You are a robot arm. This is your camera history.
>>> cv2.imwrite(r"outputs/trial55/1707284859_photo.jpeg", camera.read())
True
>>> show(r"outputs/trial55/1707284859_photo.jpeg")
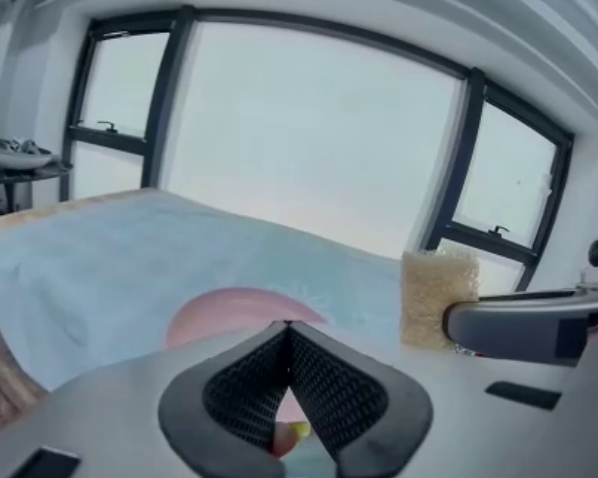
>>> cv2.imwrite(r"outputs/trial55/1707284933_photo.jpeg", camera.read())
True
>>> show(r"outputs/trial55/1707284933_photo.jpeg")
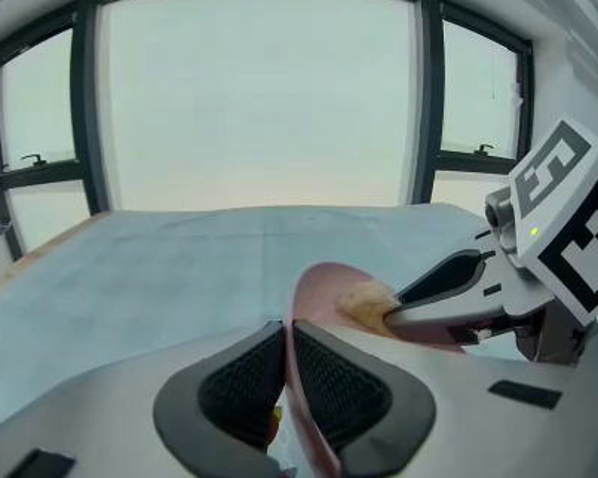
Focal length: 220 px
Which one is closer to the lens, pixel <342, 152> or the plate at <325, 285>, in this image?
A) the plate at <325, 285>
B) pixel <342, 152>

A)

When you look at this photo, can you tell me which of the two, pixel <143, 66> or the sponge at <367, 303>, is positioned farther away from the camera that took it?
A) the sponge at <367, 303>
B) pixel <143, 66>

B)

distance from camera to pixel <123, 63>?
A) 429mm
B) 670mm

B)

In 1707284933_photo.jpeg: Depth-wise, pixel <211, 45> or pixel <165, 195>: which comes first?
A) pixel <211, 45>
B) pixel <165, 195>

A)

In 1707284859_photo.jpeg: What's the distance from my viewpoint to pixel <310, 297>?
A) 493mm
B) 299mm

A)

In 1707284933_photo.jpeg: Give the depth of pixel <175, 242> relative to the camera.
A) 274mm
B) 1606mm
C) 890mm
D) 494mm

D)

